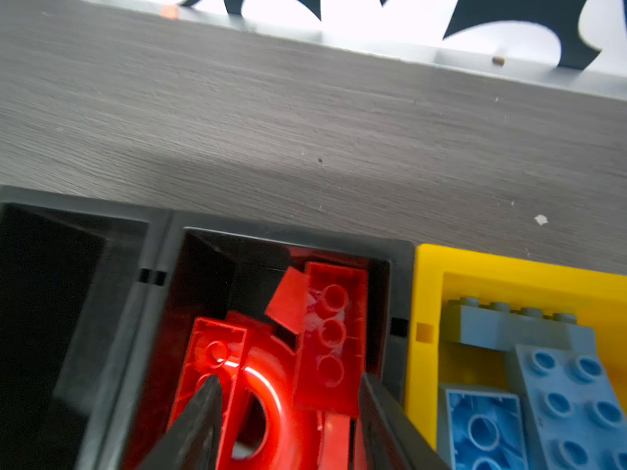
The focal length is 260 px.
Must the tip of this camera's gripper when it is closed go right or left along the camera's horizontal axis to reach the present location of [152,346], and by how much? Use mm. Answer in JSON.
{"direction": "left", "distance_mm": 66}

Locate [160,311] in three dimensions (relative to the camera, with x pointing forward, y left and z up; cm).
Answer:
(11.9, 7.2, -3.4)

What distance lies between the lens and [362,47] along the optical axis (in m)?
0.272

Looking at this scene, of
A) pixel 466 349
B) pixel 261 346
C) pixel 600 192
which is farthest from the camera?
pixel 600 192

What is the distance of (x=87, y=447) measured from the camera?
10.6cm

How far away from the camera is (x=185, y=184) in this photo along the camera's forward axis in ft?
0.752

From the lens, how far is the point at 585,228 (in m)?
0.197

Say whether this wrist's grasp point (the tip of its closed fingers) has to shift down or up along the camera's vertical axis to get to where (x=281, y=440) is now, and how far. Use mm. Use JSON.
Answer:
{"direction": "down", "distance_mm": 47}

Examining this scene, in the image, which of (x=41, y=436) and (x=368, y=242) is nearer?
(x=368, y=242)

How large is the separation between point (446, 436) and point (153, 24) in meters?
0.431

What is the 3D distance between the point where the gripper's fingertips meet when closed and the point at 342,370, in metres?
0.039

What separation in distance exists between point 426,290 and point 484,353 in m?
0.089

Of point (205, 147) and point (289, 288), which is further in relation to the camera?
point (205, 147)

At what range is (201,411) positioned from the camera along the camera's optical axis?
73 millimetres

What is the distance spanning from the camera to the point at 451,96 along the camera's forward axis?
0.235 metres

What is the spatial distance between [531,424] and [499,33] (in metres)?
0.283

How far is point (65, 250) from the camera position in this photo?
0.183 metres

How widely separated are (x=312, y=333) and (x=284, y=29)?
30.1cm

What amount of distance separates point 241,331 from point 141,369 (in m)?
0.049

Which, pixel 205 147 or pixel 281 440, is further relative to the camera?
pixel 205 147

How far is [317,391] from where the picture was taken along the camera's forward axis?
12.3cm

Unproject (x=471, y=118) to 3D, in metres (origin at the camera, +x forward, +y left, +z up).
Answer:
(0.227, -0.128, 0.089)

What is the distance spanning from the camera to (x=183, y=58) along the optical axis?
0.893 feet

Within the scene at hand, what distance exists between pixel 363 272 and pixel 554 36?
0.267 m

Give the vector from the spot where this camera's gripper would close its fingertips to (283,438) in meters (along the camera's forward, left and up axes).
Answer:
(0.039, 0.007, -0.046)

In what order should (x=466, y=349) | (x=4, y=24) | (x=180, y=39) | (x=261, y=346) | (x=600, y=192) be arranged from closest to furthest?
1. (x=261, y=346)
2. (x=466, y=349)
3. (x=600, y=192)
4. (x=180, y=39)
5. (x=4, y=24)

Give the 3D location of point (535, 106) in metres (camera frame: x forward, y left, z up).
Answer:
(0.226, -0.176, 0.096)
